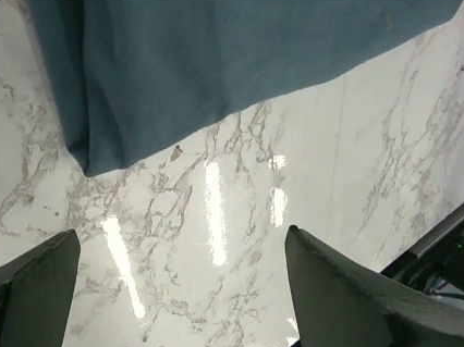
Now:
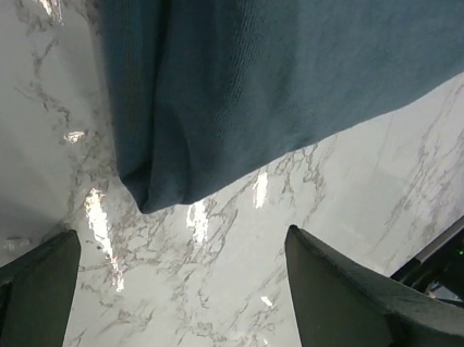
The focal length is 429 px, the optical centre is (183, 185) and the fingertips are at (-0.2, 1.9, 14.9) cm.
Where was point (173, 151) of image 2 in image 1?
[102, 119]
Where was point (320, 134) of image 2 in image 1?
[237, 101]
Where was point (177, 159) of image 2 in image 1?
[107, 125]
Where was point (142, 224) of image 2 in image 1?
[96, 194]
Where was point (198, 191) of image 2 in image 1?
[131, 155]
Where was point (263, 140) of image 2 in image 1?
[179, 106]
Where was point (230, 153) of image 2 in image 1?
[148, 117]
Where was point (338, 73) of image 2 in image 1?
[236, 43]
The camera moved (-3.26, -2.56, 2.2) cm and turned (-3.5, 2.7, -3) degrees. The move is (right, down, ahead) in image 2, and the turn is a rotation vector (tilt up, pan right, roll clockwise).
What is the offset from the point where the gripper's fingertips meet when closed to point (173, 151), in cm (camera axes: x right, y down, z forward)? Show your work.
In image 1: (102, 119)
Lens distortion: small
Without the rotation = (102, 119) rotated by (3.5, -2.7, 3) degrees = (84, 86)
Disparity in x = 84 − 173 = -89 px
Pixels from centre = 84 − 183 = -99 px
Depth = (focal length × move right − pixels from centre × move ahead) ÷ disparity = (429 × (-3.26) − (-99) × 2.2) ÷ (-89) = (-1398.54 − (-217.8)) ÷ (-89) = -1180.74 ÷ (-89) = 13.3 cm
Right of the camera = (x − centre x) × depth ÷ focal length = (173 − 183) × 13.3 ÷ 429 = -0.3 cm
Down from the camera = (y − centre y) × depth ÷ focal length = (151 − 185) × 13.3 ÷ 429 = -1.1 cm
Offset = (right, down, depth) − fingertips = (-0.3, -1.1, 13.3) − (-0.2, 1.9, 14.9) = (-0.1, -3.0, -1.6) cm
Is that point where the fingertips would close? no
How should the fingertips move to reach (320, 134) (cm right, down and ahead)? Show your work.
In image 1: (237, 101)
Lens distortion: small
Without the rotation = (237, 101) rotated by (3.5, -2.7, 3) degrees = (222, 76)
Disparity in x = 222 − 320 = -98 px
Pixels from centre = 222 − 183 = 39 px
Depth = (focal length × move right − pixels from centre × move ahead) ÷ disparity = (429 × (-3.26) − 39 × 2.2) ÷ (-98) = (-1398.54 − 85.8) ÷ (-98) = -1484.34 ÷ (-98) = 15.1 cm
Right of the camera = (x − centre x) × depth ÷ focal length = (320 − 183) × 15.1 ÷ 429 = 4.8 cm
Down from the camera = (y − centre y) × depth ÷ focal length = (134 − 185) × 15.1 ÷ 429 = -1.8 cm
Offset = (right, down, depth) − fingertips = (4.8, -1.8, 15.1) − (-0.2, 1.9, 14.9) = (5.0, -3.7, 0.2) cm
Is that point where the fingertips would close? no
